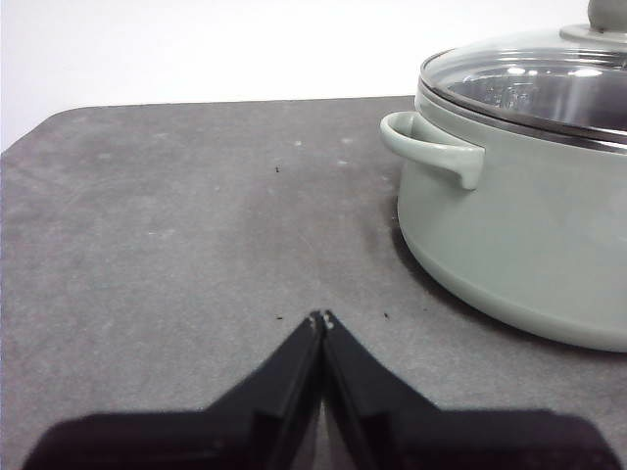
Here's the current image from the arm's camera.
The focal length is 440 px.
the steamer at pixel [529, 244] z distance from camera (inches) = 9.5
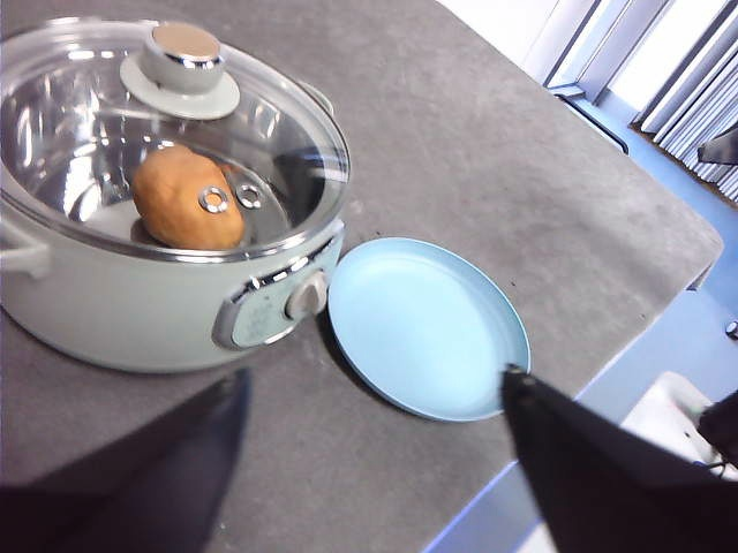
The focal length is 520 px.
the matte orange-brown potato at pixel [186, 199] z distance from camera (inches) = 14.0
